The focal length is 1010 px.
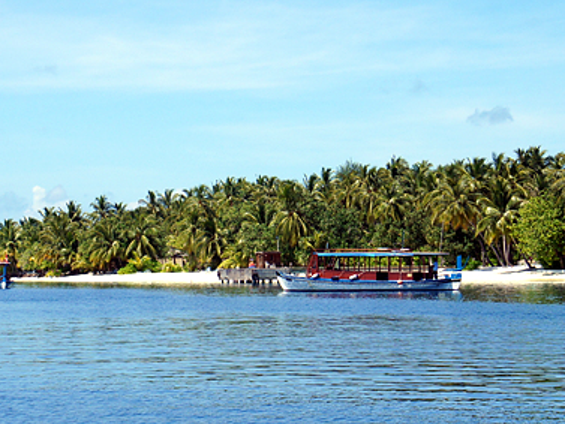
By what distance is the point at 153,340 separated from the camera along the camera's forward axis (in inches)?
2168

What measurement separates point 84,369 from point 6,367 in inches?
144

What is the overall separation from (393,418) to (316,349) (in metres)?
21.5

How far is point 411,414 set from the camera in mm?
28579

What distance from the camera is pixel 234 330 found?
6315 centimetres

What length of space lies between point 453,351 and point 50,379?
62.4 ft

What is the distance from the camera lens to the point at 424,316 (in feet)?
240

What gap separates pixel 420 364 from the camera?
4133 cm

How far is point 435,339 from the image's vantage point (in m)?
53.6

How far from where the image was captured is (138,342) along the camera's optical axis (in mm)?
54072

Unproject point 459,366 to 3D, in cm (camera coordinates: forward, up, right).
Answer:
(4049, -610, 694)

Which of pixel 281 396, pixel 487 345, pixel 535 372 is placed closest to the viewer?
pixel 281 396

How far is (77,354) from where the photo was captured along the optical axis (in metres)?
47.5

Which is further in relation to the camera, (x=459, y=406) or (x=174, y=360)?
(x=174, y=360)

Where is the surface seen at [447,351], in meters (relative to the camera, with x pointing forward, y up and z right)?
(46.79, -6.37, 7.48)

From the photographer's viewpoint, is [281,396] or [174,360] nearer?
[281,396]

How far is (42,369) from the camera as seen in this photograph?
4083 centimetres

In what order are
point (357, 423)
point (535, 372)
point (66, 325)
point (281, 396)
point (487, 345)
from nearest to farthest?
point (357, 423), point (281, 396), point (535, 372), point (487, 345), point (66, 325)

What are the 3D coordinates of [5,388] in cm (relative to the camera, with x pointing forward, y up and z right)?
(3463, -617, -965)

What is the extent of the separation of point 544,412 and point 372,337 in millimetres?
27191

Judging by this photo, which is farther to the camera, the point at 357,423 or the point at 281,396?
the point at 281,396

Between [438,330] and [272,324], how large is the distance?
13.3 m

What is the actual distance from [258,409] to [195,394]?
3.72 metres
